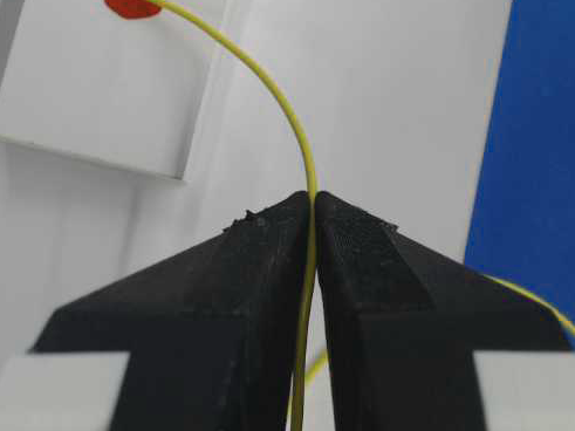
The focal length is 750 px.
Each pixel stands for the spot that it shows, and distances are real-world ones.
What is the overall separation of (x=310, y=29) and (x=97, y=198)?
8.5cm

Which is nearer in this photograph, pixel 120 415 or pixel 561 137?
pixel 120 415

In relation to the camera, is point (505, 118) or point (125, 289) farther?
point (505, 118)

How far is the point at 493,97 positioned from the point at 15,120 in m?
0.148

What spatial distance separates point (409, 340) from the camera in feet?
0.239

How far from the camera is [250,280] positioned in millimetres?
91

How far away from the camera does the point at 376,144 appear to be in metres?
0.238

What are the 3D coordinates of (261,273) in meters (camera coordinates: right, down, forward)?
(-0.003, 0.007, 0.095)

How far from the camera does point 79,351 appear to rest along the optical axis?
72 millimetres

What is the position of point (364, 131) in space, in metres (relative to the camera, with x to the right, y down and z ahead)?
(0.025, -0.027, 0.238)

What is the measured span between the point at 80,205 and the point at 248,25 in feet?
0.252

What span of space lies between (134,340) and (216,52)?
15.3 centimetres

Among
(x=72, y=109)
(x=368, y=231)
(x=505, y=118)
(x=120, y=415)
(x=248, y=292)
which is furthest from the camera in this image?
(x=505, y=118)

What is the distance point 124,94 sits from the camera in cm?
20.9

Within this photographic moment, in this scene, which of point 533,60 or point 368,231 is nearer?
point 368,231

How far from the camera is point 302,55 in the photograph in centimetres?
23.7

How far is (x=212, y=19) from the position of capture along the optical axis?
0.694 feet

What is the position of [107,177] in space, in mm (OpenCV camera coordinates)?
(-55, -12, 227)

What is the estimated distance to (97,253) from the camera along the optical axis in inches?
8.88

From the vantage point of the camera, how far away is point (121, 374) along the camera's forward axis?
0.069 metres

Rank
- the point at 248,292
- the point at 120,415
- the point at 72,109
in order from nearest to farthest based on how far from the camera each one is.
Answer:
the point at 120,415 < the point at 248,292 < the point at 72,109

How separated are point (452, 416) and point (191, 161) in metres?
0.156
